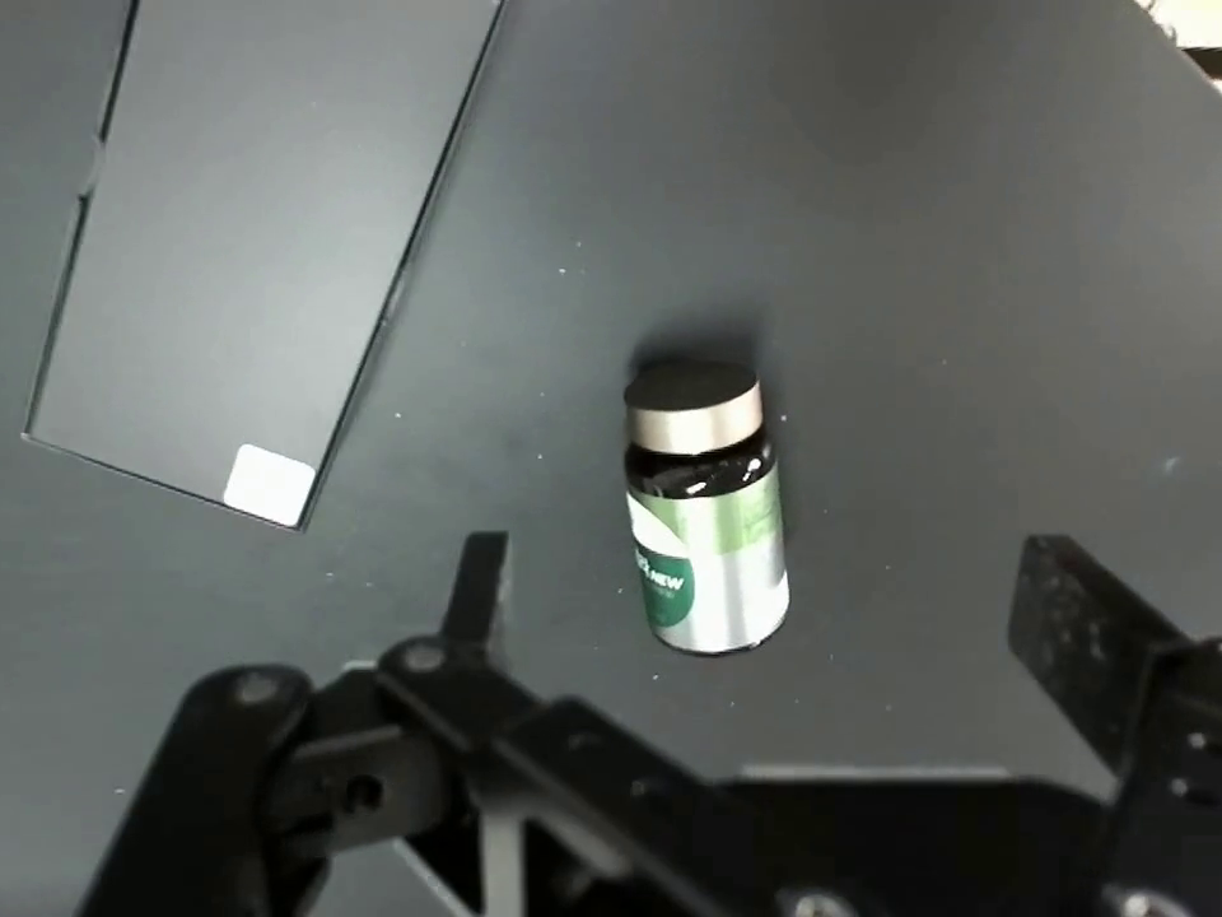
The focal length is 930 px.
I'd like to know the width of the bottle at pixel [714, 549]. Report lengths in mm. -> 64 millimeters
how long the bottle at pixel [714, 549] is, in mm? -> 128 millimeters
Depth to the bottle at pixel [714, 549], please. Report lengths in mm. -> 386 millimeters
